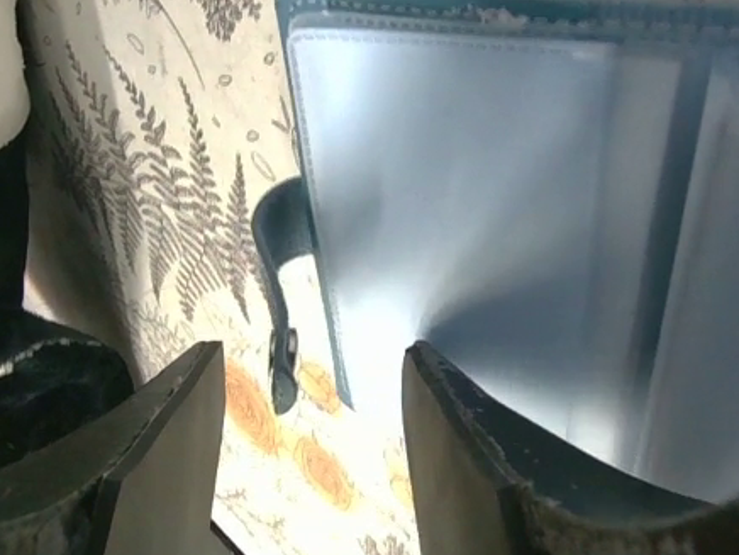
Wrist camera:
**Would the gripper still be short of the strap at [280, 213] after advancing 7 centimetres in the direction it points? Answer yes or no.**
no

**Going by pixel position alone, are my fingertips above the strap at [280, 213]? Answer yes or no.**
no

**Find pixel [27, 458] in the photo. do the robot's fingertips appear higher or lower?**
higher

